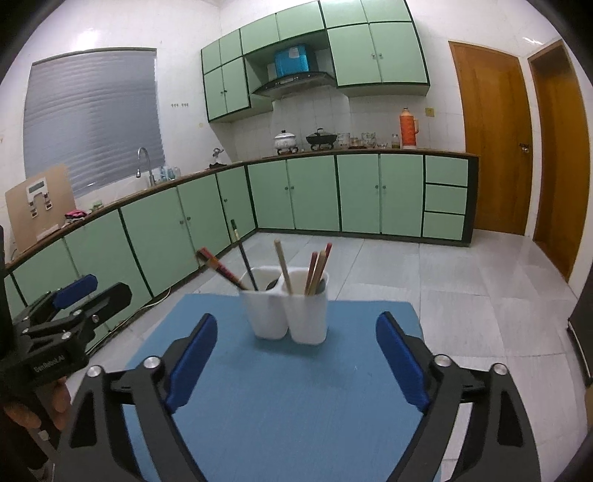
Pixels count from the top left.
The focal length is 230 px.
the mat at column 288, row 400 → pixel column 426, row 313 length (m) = 1.03
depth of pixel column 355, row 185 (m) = 1.79
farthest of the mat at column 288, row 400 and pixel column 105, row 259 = pixel column 105, row 259
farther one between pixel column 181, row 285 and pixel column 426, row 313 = pixel column 181, row 285
